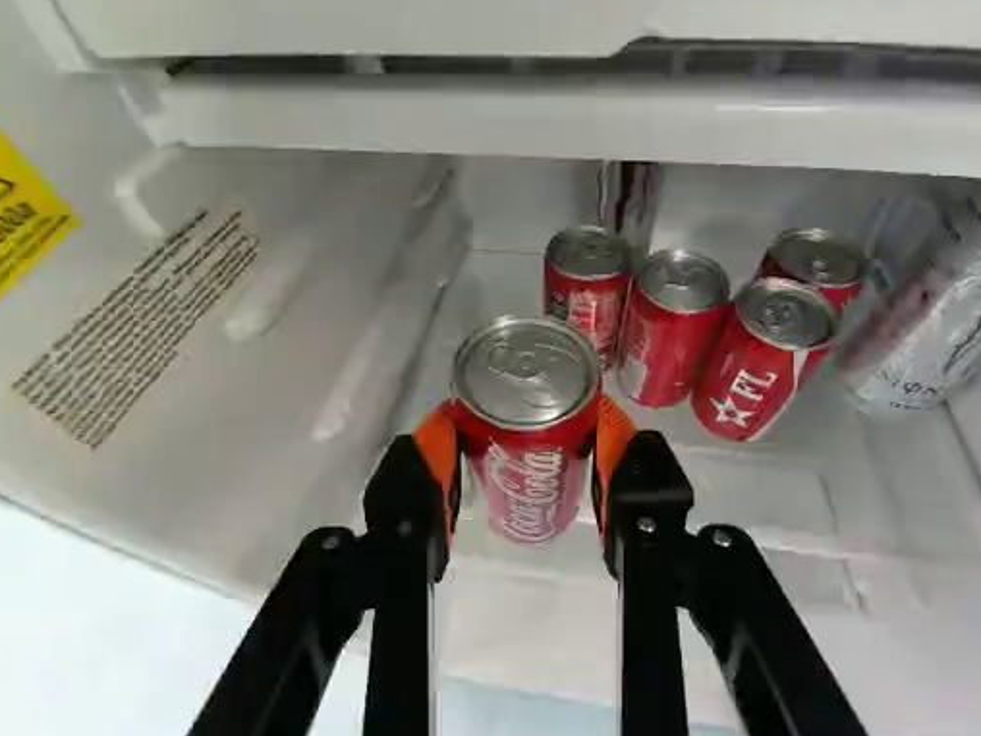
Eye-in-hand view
Would cropping away the left half of the photo leave the star in it?
A) no
B) yes
=> B)
To centre the star in a zoomed-in view, which direction should the view window pan, right or left?
A) left
B) right
=> B)
